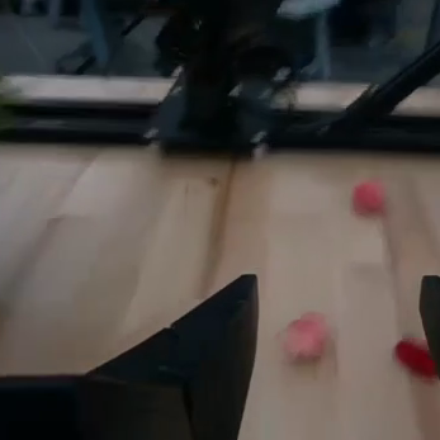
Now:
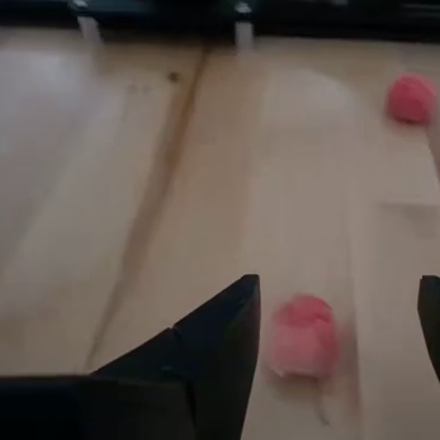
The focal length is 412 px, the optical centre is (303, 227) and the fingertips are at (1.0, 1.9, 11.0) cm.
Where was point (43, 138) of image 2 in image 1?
[135, 226]
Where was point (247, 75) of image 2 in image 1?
[262, 180]
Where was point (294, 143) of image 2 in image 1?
[295, 228]
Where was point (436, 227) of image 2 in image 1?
[384, 281]
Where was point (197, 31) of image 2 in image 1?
[226, 149]
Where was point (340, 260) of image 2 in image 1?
[327, 299]
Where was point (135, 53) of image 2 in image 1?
[186, 165]
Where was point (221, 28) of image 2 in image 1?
[242, 147]
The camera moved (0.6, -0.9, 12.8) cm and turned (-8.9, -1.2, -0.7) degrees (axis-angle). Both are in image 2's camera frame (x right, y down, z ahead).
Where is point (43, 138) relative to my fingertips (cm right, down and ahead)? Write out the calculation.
Match in image 1: (135, 226)
Lens distortion: small
Corrected for the turn = (135, 226) rotated by (8.9, 1.2, 0.7) degrees = (143, 160)
Disparity in x = 143 - 43 = 100 px
Pixels from centre = 143 - 303 = -160 px
Depth = (focal length * move right - pixels from centre * move ahead) / disparity = (412 * 0.6 - (-160) * 12.8) / 100 = (247.2 - (-2048)) / 100 = 2295.2 / 100 = 23.0 cm
Right of the camera: about -14.7 cm
Down from the camera: about -5.0 cm
Offset = (right, down, depth) - fingertips = (-14.7, -5.0, 23.0) - (1.0, 1.9, 11.0) = (-15.7, -6.9, 12.0) cm
Between the fingers? no
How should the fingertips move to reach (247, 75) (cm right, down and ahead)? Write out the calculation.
Match in image 1: (262, 180)
Lens distortion: small
Corrected for the turn = (262, 180) rotated by (8.9, 1.2, 0.7) degrees = (271, 113)
Disparity in y = 113 - 75 = 38 px
Pixels from centre = 113 - 227 = -114 px
Depth = (focal length * move down - pixels from centre * move ahead) / disparity = (412 * (-0.9) - (-114) * 12.8) / 38 = (-370.8 - (-1459.2)) / 38 = 1088.4 / 38 = 28.6 cm
Right of the camera = (x - centre x) * depth / focal length = (247 - 303) * 28.6 / 412 = -3.9 cm
Down from the camera = (y - centre y) * depth / focal length = (75 - 227) * 28.6 / 412 = -10.6 cm
Offset = (right, down, depth) - fingertips = (-3.9, -10.6, 28.6) - (1.0, 1.9, 11.0) = (-4.9, -12.5, 17.6) cm
Between the fingers? no
